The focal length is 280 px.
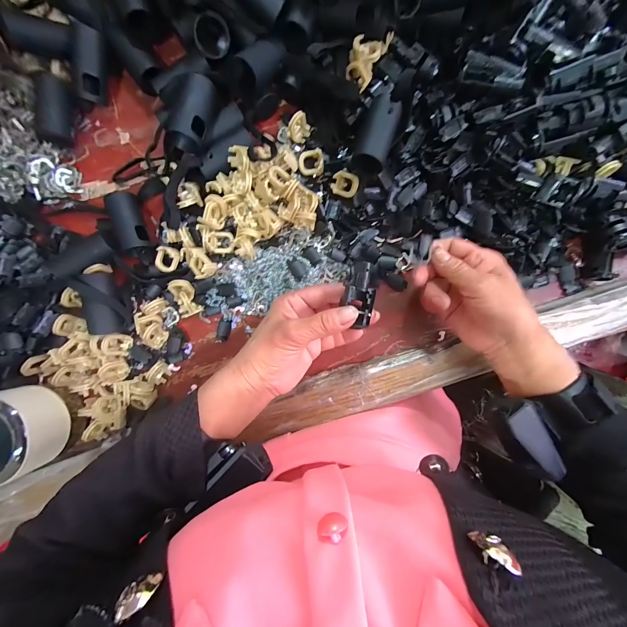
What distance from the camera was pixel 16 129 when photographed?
0.30 m

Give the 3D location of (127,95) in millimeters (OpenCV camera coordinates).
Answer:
(-207, -242, 315)

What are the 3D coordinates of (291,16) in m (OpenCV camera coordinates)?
(-0.020, -0.271, 0.259)

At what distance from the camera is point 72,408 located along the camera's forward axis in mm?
288

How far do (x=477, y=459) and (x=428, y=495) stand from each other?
21.6 cm

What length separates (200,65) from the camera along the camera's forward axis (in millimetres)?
289

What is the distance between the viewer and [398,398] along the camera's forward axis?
28.9 cm

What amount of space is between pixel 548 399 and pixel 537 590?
15.3 centimetres

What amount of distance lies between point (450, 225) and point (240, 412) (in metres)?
0.27

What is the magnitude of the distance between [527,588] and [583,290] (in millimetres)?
300

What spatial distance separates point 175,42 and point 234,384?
0.38 m

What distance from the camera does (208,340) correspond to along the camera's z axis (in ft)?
1.02

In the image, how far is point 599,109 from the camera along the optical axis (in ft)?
0.78

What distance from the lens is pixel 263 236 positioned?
0.29 meters

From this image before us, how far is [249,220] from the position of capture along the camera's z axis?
290 mm

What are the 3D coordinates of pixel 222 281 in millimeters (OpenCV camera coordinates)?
(-97, -34, 302)

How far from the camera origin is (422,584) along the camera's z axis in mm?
118

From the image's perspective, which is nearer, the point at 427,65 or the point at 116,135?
the point at 427,65

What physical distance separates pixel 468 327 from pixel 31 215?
0.46 metres

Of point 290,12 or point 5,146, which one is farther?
point 5,146

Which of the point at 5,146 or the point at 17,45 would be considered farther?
the point at 5,146
